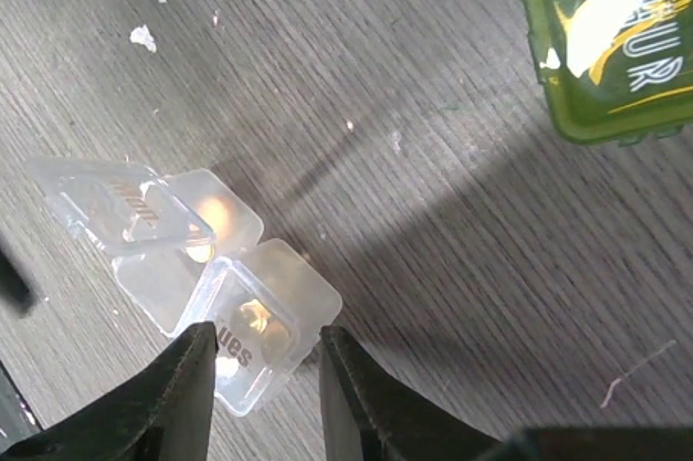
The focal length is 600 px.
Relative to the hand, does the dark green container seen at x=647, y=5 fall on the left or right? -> Right.
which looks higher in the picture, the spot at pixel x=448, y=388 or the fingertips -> The fingertips.
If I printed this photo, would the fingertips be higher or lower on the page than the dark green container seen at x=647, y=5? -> Lower.
